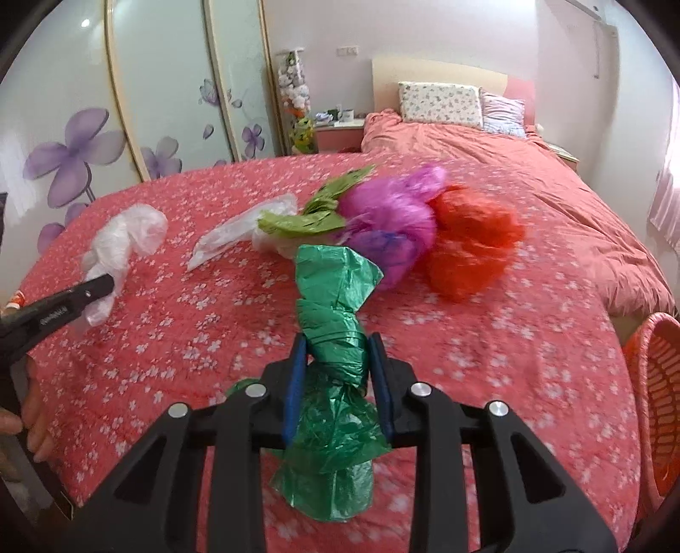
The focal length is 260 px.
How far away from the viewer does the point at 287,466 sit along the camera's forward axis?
0.090 m

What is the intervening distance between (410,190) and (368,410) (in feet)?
0.526

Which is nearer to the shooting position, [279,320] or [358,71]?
[279,320]

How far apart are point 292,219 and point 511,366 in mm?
191

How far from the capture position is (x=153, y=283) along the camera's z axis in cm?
23.0

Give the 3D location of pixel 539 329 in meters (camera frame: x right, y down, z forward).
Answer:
(0.158, 0.040, 0.158)

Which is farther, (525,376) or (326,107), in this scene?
(326,107)

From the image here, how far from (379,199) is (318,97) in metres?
2.374

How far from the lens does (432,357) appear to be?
157mm

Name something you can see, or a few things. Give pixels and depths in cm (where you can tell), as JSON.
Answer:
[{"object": "knotted green plastic bag", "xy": [336, 298], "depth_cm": 12.4}, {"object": "red basket", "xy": [655, 383]}]

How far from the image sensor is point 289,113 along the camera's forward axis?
198.2 cm

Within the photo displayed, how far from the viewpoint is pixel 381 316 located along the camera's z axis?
18.4 centimetres

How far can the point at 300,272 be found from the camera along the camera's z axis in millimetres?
138

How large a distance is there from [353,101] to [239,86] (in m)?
1.024

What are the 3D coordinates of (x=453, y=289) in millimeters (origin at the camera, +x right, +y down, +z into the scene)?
(86, 8, 182)

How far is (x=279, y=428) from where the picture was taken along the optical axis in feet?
0.215

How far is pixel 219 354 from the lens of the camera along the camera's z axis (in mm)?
169

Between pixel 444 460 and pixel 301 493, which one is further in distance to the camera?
pixel 301 493
